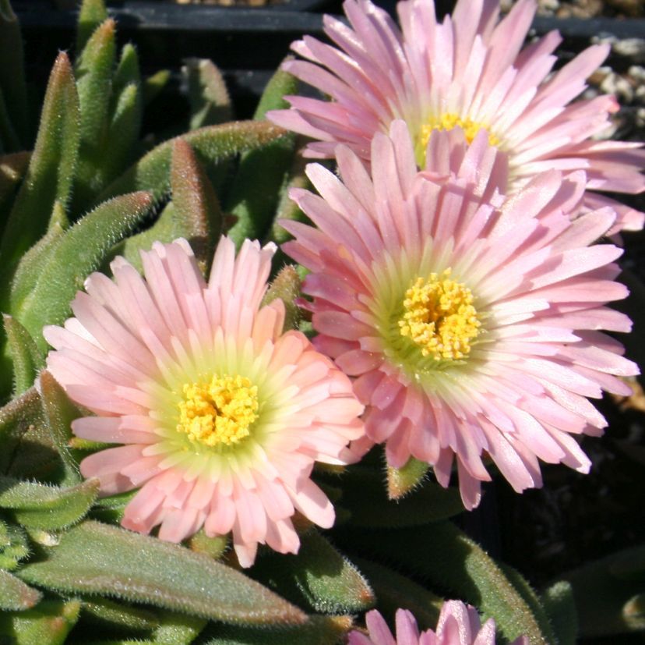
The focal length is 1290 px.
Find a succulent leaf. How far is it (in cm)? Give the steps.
Location: (155, 576)
Edge pixels: (26, 565), (304, 616)
Apparent span = √((304 - 26)² + (616 - 565)²) = 283 px
Real span ≈ 2.8 cm
Distance = focal length × real span / apparent span = 1290 × 2.8 / 283 = 12.8 cm
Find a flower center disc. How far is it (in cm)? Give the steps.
Location: (440, 317)
Edge pixels: (422, 278), (457, 359)
Apparent span = √((457 - 422)² + (359 - 278)²) = 88 px
Real span ≈ 1.0 cm
Distance = focal length × real span / apparent span = 1290 × 1.0 / 88 = 14.7 cm
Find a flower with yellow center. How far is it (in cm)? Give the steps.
Location: (460, 305)
Edge pixels: (342, 146), (582, 470)
Apparent span = √((582 - 342)² + (470 - 146)²) = 403 px
Real span ≈ 4.4 cm
Distance = focal length × real span / apparent span = 1290 × 4.4 / 403 = 14.1 cm
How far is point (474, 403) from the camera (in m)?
0.138
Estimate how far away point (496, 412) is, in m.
0.136
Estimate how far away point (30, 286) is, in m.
0.152
